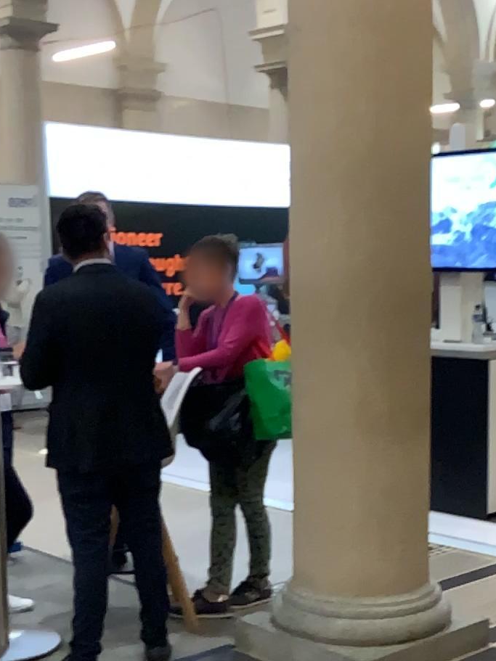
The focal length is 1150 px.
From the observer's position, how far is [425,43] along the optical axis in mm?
4134

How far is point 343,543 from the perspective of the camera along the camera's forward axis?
13.7ft

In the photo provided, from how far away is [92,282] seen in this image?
13.2 feet

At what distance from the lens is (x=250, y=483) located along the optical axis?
15.9ft

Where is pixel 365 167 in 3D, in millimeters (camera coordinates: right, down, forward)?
(409, -564, 4048)

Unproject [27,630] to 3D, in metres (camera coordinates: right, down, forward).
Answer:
(-0.88, 1.20, 4.61)

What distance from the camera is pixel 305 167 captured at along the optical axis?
416 cm

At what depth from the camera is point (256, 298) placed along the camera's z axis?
4911mm

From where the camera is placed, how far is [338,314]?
411 centimetres

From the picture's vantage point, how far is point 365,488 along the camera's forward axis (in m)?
4.14

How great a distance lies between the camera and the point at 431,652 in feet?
13.9

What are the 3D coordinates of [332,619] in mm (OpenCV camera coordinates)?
(315, 1085, 4250)
